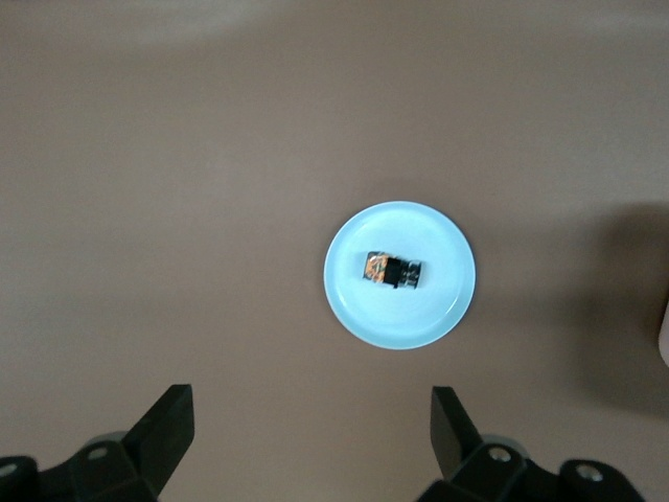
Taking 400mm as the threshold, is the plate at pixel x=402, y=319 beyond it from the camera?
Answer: Yes.
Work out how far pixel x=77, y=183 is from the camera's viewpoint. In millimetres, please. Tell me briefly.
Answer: 574mm.
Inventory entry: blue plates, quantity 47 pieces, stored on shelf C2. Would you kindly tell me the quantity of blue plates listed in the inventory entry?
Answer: 47 pieces
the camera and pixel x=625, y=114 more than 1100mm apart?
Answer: No.
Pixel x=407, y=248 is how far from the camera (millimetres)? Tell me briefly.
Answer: I'd say 514mm.
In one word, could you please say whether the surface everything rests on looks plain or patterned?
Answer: Plain
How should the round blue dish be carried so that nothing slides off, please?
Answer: Keep it level and steady.
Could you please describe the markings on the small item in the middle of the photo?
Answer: It has a mottled orange and pale section at one end and a dark band beside it.
